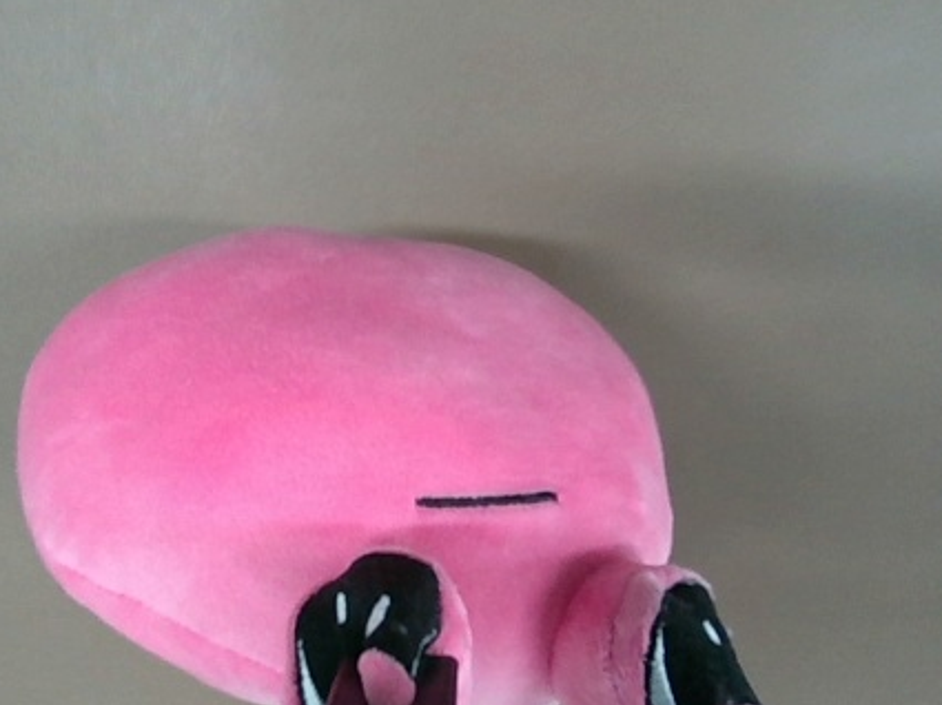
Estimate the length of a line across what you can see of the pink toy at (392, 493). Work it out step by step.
Actual size ≈ 16.7 cm
Edge pixels: (23, 409), (669, 557)
Size in the image = √((669 - 23)² + (557 - 409)²) = 663 px
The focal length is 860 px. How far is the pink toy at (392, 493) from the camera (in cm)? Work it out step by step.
Distance = focal length × actual size / size in the image = 860 × 16.7 / 663 = 21.7 cm
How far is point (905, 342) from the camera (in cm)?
36.2
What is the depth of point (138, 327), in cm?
23.0
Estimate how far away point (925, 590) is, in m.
0.399
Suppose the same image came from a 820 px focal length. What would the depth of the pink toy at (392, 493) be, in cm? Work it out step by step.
Distance = focal length × actual size / size in the image = 820 × 16.7 / 663 = 20.7 cm
